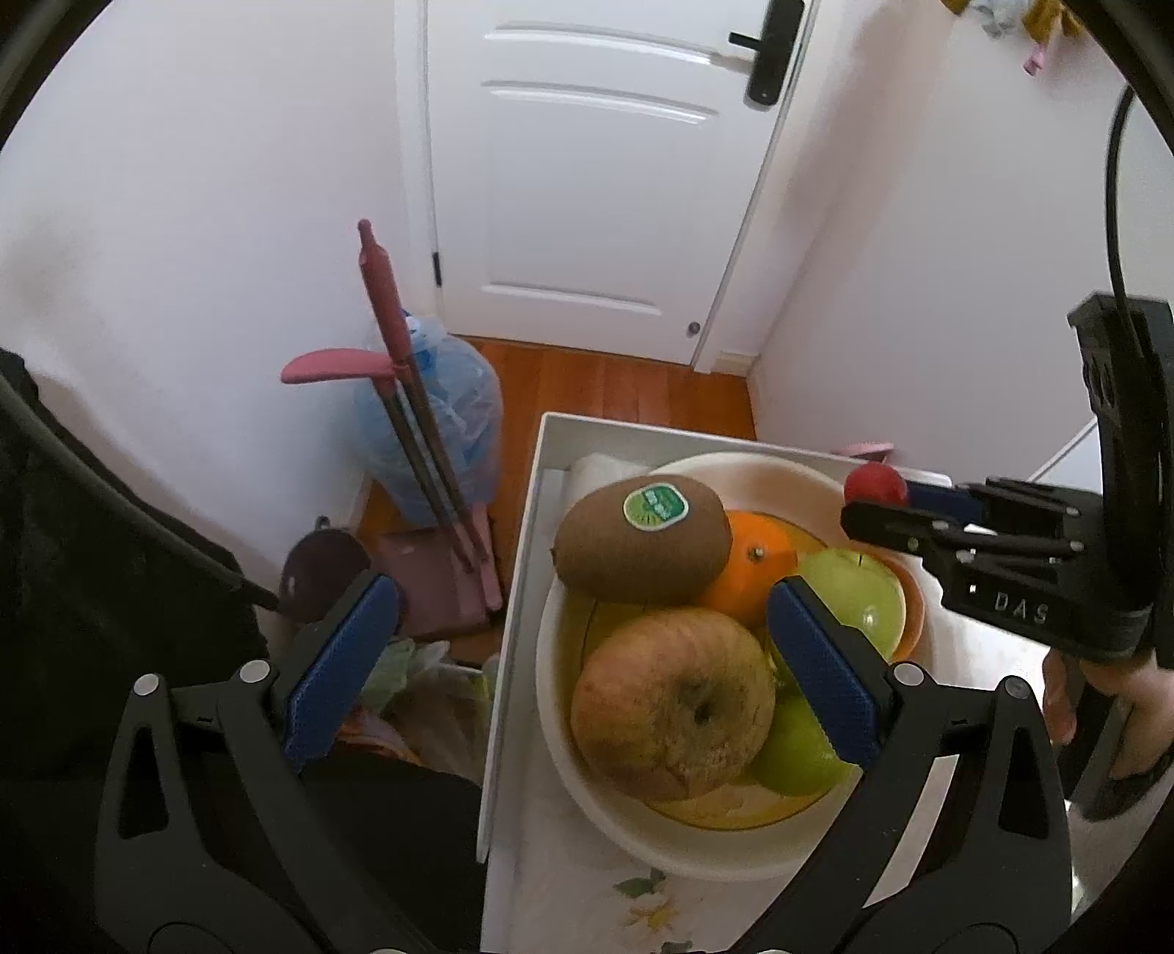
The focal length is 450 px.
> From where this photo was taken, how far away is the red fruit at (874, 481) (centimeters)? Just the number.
16.9
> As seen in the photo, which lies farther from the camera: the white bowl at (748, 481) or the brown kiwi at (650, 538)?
white bowl
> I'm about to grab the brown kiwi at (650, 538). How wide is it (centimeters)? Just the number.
6.1
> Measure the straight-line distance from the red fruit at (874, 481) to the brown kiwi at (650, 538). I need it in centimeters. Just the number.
11.1
